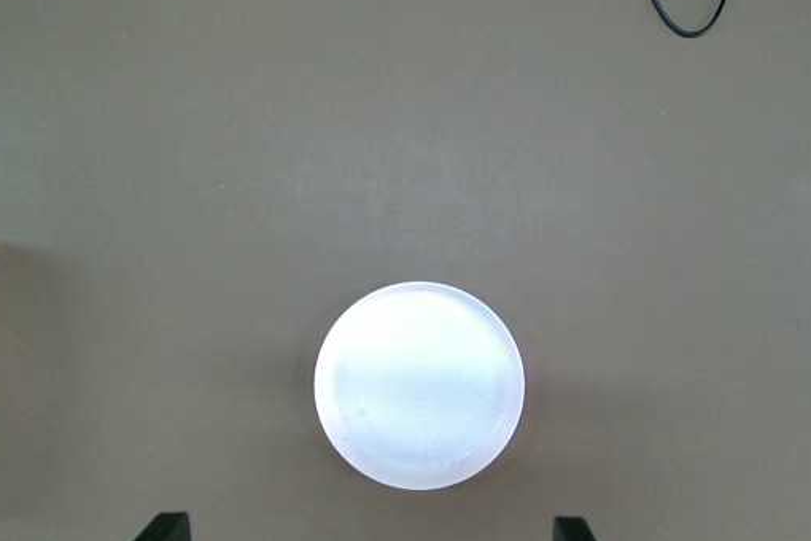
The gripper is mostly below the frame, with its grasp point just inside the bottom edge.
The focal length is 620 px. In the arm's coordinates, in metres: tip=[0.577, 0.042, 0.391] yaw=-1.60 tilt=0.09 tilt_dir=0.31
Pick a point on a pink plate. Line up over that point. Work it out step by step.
Pink plate: pixel (420, 384)
Where the gripper would land: (416, 361)
Error right in the image ≈ 0.004 m
Error up in the image ≈ -0.020 m
Image right, in the arm's axes = (cos(yaw), sin(yaw)) = (cos(-1.60), sin(-1.60)) = (-0.029, -1.000)
Image up, in the arm's axes = (-sin(yaw), cos(yaw)) = (1.000, -0.029)
Move = error right × image right + error up × image up = 0.004 × (-0.029, -1.000) + (-0.020) × (1.000, -0.029) = (-0.020, -0.003) m
New position = tip + move = (0.577, 0.042) + (-0.020, -0.003) = (0.557, 0.039) m
Distance to move = √((-0.020)² + (-0.003)²) = 0.02022 m
Lined up already (within 0.02 m)? 0.02022 ≥ 0.02, so no
